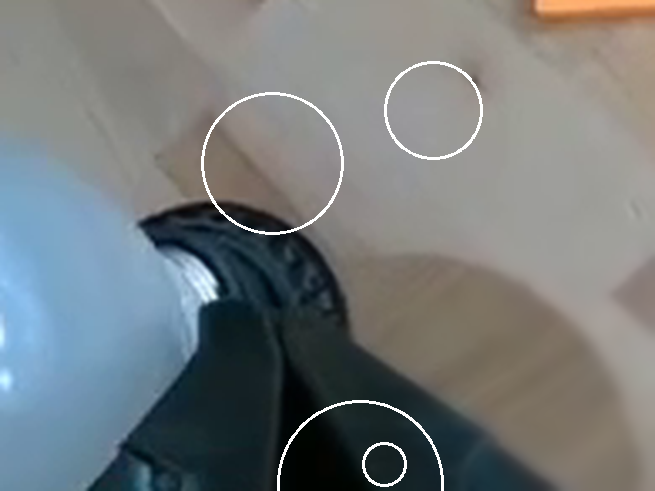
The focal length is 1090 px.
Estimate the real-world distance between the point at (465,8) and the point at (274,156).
3.6 inches.
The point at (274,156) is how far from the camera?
16.6 inches.
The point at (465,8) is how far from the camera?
16.6 inches.
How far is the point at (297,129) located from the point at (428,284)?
3.8 inches.
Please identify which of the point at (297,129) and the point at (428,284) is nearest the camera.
The point at (428,284).
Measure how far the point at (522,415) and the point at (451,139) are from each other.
4.4 inches.
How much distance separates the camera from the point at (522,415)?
13.3 inches.
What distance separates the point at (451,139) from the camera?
16.0 inches.
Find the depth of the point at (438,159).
15.9 inches.
